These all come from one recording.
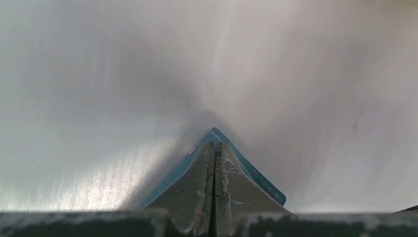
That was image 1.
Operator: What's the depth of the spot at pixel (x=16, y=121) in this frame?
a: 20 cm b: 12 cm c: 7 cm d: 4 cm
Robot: b: 12 cm
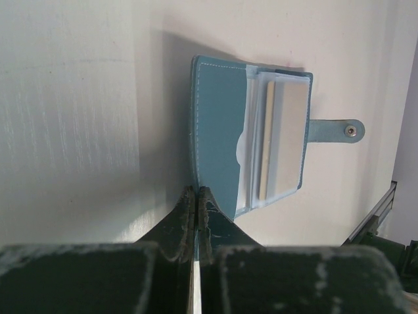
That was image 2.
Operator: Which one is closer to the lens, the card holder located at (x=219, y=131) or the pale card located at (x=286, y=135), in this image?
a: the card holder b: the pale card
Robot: a: the card holder
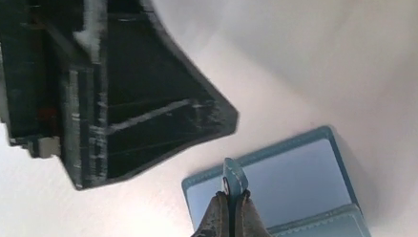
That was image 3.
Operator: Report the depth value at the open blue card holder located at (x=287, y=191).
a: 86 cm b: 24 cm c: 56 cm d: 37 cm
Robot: b: 24 cm
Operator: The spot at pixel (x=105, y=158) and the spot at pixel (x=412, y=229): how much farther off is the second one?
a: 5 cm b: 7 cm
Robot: b: 7 cm
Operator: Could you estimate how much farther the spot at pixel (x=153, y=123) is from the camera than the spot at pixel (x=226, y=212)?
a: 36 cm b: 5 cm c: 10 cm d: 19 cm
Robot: b: 5 cm
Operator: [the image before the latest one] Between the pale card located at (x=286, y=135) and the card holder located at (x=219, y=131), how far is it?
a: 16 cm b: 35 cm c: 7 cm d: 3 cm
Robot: c: 7 cm
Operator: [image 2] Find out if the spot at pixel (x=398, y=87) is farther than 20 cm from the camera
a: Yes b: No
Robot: a: Yes
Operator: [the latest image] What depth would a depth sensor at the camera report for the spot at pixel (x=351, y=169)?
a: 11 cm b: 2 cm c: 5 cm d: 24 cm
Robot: d: 24 cm
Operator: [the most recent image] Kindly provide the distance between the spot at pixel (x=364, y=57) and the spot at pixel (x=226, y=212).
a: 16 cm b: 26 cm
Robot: a: 16 cm
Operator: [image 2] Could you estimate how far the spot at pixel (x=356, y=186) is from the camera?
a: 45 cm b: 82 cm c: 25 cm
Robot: a: 45 cm
